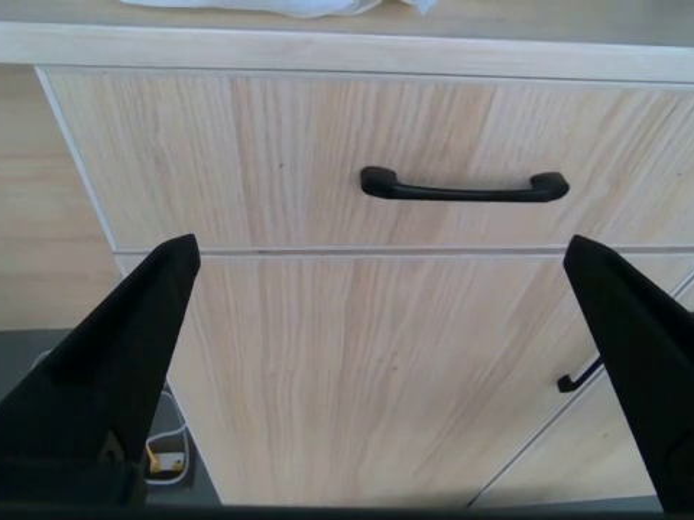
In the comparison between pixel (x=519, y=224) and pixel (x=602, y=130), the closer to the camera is pixel (x=602, y=130).
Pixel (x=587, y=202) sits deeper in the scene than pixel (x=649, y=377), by 25.0 cm.
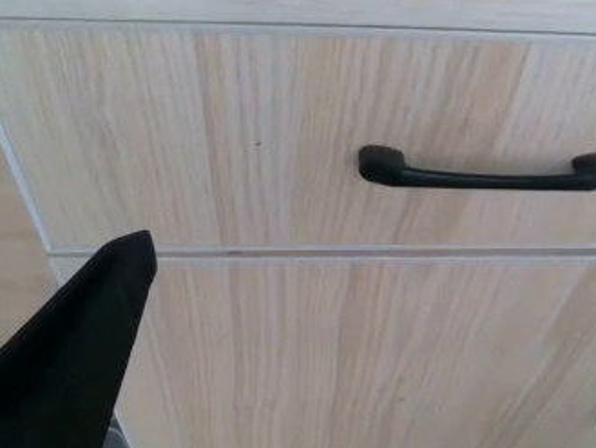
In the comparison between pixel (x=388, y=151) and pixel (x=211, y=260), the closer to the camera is pixel (x=388, y=151).
